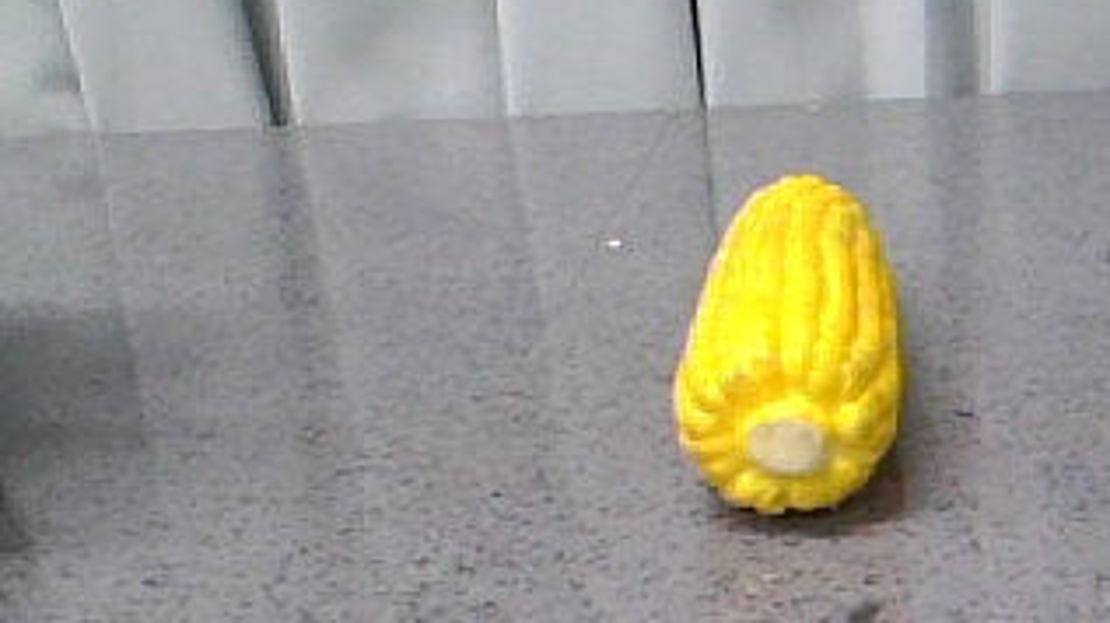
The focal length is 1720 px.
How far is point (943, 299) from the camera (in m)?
0.520
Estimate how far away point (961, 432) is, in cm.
42.8
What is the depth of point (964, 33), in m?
0.778
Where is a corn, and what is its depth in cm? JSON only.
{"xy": [793, 369], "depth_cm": 37.2}
